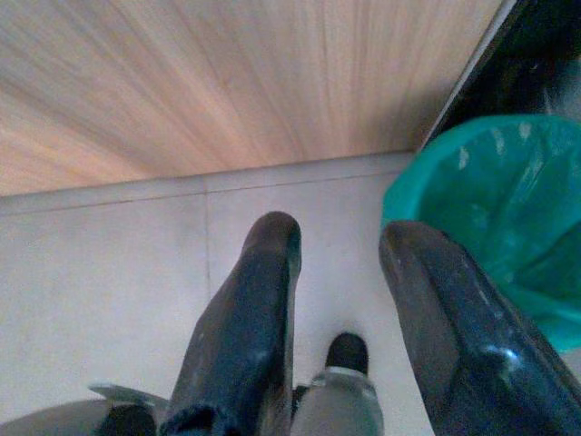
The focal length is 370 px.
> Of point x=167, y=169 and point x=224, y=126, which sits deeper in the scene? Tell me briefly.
Looks like point x=167, y=169.
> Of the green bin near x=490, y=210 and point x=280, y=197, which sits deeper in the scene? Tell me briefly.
Looks like point x=280, y=197.
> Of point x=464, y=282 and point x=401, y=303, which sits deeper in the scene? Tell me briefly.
Looks like point x=401, y=303.
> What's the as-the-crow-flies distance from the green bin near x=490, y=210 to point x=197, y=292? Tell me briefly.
Around 502 mm.
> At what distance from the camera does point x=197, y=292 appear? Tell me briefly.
678 mm from the camera.
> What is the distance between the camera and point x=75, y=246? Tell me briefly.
That's 721 mm.
